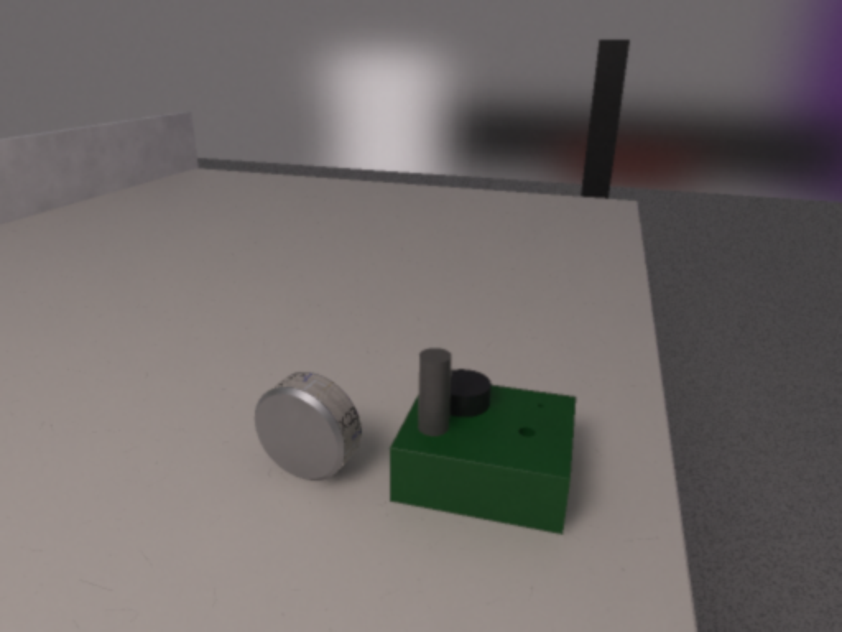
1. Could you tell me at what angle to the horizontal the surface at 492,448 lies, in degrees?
0
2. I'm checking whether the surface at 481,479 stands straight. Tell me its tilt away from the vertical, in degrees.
0
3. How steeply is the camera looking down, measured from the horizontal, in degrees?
24
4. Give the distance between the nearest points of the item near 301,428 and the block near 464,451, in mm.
32
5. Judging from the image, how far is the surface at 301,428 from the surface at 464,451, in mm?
128
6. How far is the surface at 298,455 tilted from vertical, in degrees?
0
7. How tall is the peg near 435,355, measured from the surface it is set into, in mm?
64
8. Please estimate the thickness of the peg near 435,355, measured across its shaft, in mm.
25
